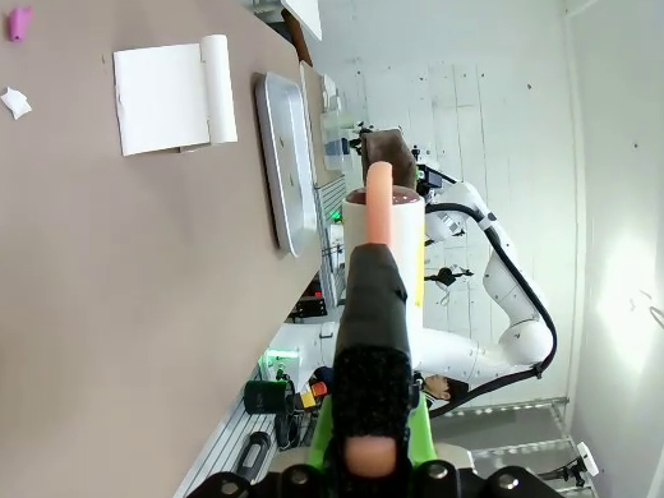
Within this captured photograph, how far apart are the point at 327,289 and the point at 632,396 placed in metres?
2.285

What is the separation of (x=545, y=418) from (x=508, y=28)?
3718 mm

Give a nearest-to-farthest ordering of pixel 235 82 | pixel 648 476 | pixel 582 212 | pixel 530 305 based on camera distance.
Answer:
pixel 235 82
pixel 530 305
pixel 648 476
pixel 582 212

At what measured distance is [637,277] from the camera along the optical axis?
270.6 cm

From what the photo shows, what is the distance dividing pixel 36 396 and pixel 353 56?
410.4 centimetres

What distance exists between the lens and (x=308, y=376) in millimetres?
1164

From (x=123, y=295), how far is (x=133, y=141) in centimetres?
14.3

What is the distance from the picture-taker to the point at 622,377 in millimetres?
2827

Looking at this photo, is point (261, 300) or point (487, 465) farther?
point (487, 465)

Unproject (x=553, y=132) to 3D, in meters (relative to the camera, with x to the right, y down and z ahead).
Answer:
(1.964, -1.080, 3.727)

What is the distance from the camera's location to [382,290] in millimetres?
136

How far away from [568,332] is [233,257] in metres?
4.140

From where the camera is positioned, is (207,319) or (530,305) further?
(530,305)

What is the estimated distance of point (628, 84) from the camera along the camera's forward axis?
2.672 metres

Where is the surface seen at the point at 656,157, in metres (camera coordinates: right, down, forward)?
(2.049, -0.629, 2.393)

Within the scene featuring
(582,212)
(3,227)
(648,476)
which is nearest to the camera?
(3,227)

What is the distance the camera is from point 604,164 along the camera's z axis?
3222 mm

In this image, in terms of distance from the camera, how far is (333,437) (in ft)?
0.371

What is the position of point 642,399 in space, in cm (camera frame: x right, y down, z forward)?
(209.2, 96.5, 248.9)

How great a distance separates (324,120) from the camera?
2515 mm

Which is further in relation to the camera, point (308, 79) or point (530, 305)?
point (308, 79)

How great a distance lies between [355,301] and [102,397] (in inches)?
11.76

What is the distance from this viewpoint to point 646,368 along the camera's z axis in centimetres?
247.2
